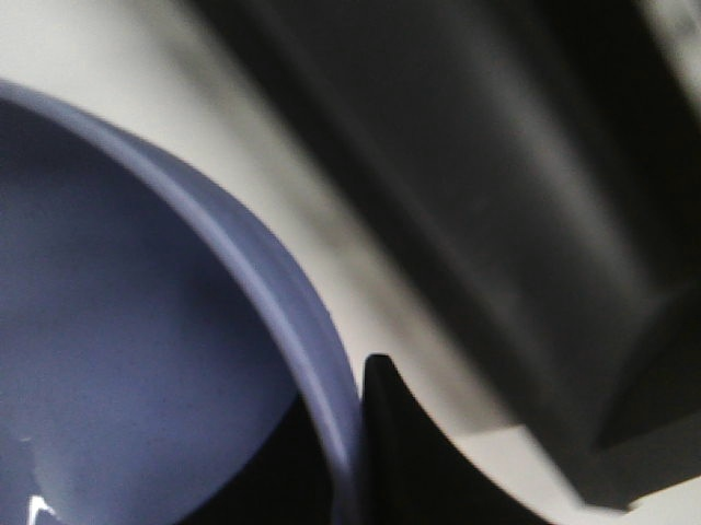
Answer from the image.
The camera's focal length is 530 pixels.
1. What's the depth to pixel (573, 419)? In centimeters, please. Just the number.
26.9
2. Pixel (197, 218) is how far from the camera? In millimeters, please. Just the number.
86
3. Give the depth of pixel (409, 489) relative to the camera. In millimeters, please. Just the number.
68
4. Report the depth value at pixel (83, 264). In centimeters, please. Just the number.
14.9
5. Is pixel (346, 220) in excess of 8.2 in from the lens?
Yes
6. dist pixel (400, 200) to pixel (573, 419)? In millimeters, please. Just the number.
144
